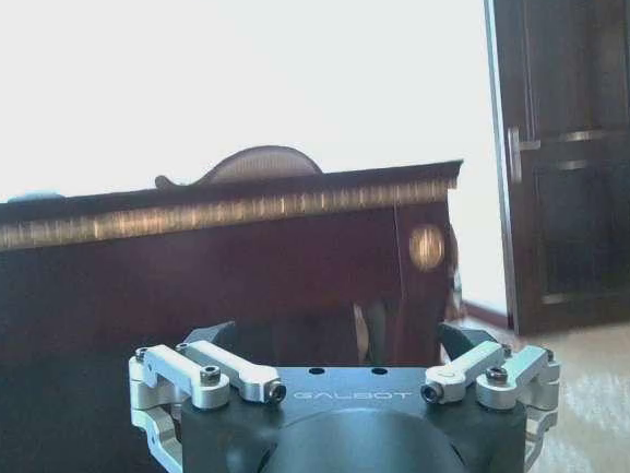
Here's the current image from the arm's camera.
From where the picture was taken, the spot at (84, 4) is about 2.41 m away.
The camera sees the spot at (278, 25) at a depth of 2.71 m.
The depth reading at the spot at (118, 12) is 2.46 m.
